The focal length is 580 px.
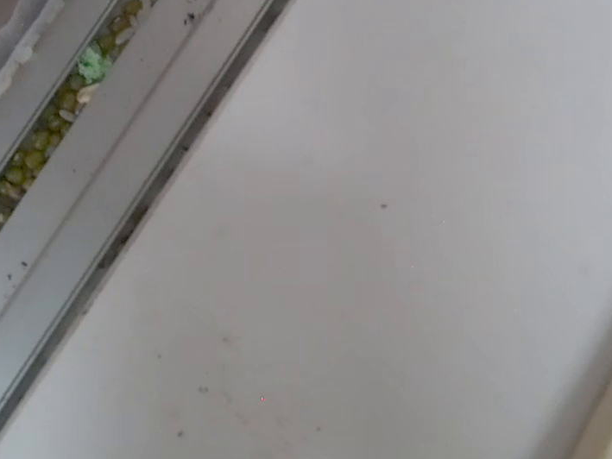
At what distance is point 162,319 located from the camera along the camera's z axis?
97 millimetres

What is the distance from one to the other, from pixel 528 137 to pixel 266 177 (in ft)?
0.154

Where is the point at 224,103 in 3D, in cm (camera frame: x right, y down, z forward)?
(-1.5, -2.1, 10.3)

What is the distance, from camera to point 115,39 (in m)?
0.154

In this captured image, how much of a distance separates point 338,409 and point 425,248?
0.030 m

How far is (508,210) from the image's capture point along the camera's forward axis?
105 millimetres

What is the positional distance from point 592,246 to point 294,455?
0.205ft

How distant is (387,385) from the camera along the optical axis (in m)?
0.100

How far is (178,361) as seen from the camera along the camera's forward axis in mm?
97

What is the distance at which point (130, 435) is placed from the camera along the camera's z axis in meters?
0.095

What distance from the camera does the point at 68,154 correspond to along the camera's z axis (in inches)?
5.68

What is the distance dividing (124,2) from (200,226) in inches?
3.31

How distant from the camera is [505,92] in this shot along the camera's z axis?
107 millimetres

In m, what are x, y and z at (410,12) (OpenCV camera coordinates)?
(0.018, -0.036, 0.107)

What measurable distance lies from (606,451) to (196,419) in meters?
0.068

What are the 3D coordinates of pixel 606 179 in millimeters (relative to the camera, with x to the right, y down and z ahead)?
(53, -8, 107)

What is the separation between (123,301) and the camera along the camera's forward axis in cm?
9.7

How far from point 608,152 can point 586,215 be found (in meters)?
0.011
